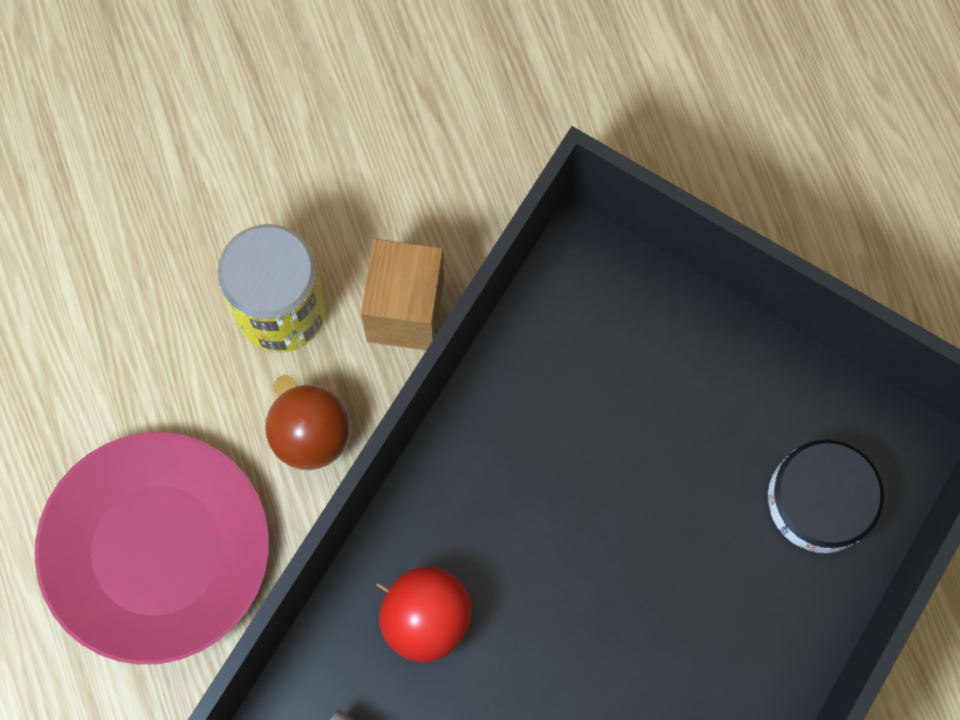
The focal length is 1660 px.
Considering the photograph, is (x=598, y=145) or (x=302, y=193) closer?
(x=598, y=145)

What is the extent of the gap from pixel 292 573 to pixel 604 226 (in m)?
0.400

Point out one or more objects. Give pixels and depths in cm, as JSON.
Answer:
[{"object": "ball", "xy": [308, 427], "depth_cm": 125.7}, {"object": "block", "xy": [402, 294], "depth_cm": 126.4}]

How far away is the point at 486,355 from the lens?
52.65 inches

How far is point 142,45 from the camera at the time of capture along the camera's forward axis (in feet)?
4.604

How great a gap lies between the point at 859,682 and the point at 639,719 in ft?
0.577

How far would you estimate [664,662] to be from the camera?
1279 millimetres

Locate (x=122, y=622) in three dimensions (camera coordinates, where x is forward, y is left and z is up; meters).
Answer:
(1.276, 0.275, -0.202)

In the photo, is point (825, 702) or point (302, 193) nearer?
point (825, 702)

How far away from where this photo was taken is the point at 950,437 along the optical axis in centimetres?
132.6

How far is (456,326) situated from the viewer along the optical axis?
48.10 inches

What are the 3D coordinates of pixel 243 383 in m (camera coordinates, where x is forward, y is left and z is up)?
(1.332, 0.190, -0.019)

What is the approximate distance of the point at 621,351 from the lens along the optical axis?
52.74 inches

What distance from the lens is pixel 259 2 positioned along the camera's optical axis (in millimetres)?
1414

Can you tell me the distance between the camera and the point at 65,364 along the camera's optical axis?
4.377 ft

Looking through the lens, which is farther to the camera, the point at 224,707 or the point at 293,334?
the point at 293,334

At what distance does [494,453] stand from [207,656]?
27.3 cm

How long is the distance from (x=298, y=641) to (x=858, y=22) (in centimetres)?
69.9
